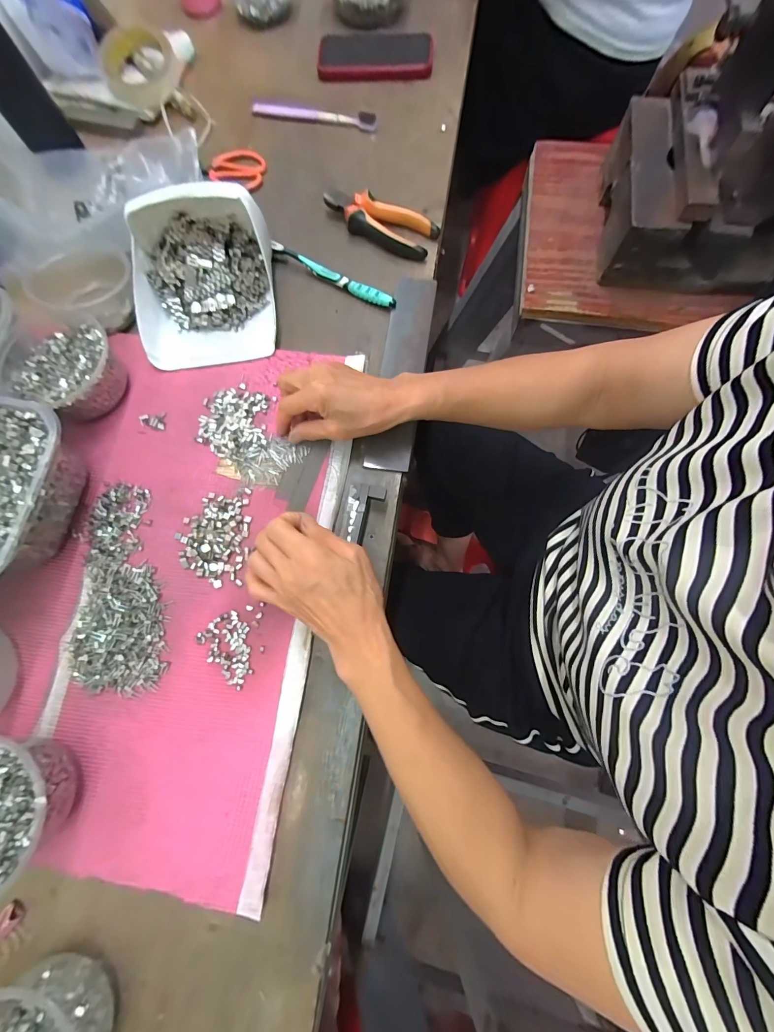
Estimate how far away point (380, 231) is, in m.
0.465
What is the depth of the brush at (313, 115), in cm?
53.8
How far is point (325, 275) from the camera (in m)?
0.456
